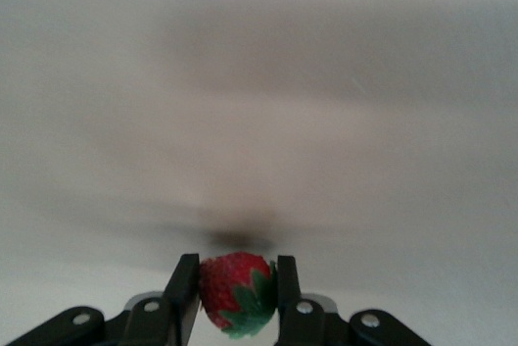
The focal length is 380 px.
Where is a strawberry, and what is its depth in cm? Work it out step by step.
Pixel: (237, 280)
Opposite edges: (235, 253), (240, 336)
Apparent size = sqrt((240 - 235)**2 + (336 - 253)**2) = 83 px
Real size ~ 3.0 cm
Depth = focal length * real size / apparent size = 380 * 3.0 / 83 = 13.7 cm
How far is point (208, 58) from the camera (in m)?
0.13
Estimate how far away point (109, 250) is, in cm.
16.8
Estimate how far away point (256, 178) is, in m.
0.15
